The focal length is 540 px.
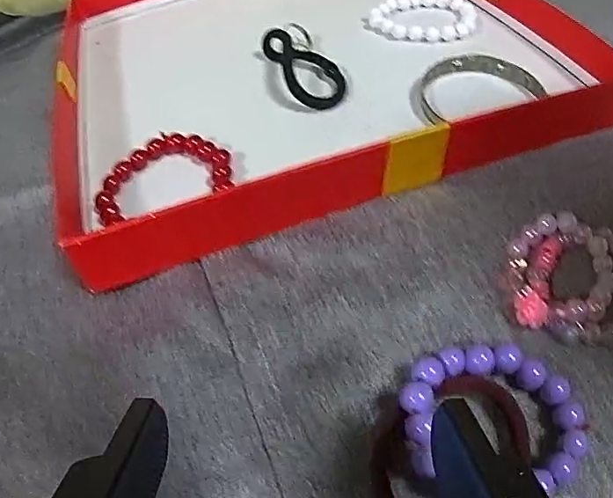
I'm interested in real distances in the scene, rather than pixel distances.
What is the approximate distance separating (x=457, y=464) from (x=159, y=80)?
10.33 inches

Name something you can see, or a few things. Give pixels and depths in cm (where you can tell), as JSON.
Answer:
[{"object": "purple bead bracelet", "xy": [502, 363]}, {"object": "red tray", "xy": [340, 205], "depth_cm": 20.7}]

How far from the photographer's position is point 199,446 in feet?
0.500

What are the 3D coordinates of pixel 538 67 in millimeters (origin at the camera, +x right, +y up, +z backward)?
(127, 100, -265)

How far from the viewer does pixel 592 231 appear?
0.610 ft

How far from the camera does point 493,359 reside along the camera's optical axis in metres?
0.154

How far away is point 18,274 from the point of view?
0.208m

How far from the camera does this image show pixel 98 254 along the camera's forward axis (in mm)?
183

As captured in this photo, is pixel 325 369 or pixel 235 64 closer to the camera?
pixel 325 369

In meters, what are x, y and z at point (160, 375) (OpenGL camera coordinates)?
(-0.048, -0.041, -0.169)

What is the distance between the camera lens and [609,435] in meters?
0.141

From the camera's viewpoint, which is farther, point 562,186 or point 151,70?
point 151,70

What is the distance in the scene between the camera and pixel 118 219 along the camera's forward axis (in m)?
0.213

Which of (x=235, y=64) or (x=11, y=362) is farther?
(x=235, y=64)

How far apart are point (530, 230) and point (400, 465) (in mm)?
103

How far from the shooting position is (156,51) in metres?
0.315

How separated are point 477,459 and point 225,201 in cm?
12.5

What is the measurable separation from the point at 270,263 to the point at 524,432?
0.346 ft
